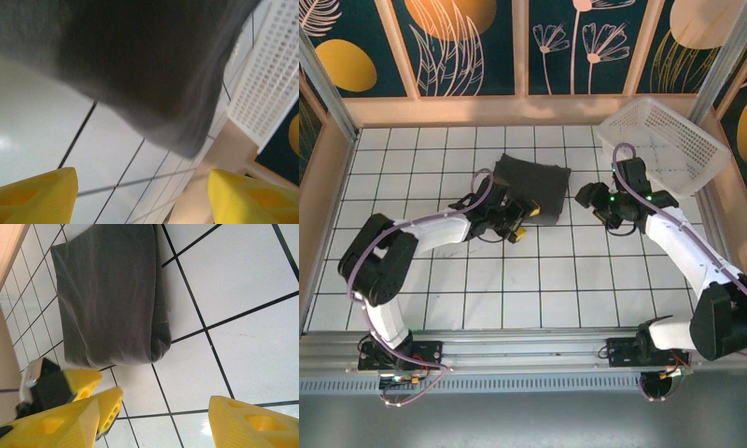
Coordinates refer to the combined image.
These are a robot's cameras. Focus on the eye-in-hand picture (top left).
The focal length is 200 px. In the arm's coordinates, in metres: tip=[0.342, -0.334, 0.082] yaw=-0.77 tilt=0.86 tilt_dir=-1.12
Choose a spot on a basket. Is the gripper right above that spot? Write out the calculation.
Basket: at (274, 75)
Where the gripper would land: (65, 113)
Gap right in the image ≈ 0.347 m
Gap up in the image ≈ -0.102 m (measured parallel to the ground, though from here the point appears above the landing spot)
Image right, in the arm's axes = (cos(yaw), sin(yaw)) = (cos(-0.77), sin(-0.77)) = (0.718, -0.696)
Image up, in the arm's axes = (-sin(yaw), cos(yaw)) = (0.696, 0.718)
Move = gap right * image right + gap up * image up = 0.347 * (0.718, -0.696) + (-0.102) * (0.696, 0.718) = (0.178, -0.315) m
Target = tip + move = (0.342, -0.334) + (0.178, -0.315) = (0.520, -0.649) m
Length of the move = sqrt(0.178^2 + (-0.315)^2) = 0.362 m
Lined up (within 0.02 m)? 0.362 >= 0.02, so no
